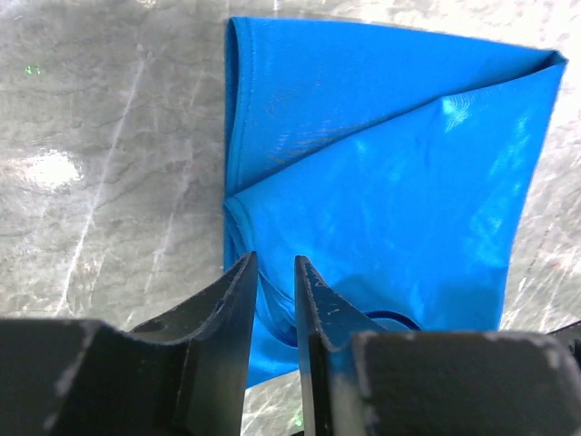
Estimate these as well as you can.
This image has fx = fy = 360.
What distance is the spot at (504, 312) from the camera at in centimetres? Reply in plain English. 40 cm, roughly.
Depth reading at the spot at (245, 171) in centimetres? Reply in plain English. Roughly 18 cm from the viewpoint.
Estimate depth: the spot at (516, 45). Answer in centimetres. Reply in plain English. About 23 cm.
So how far away from us is the spot at (326, 293) in this picture in centimetres? Reply in plain English. 11 cm.
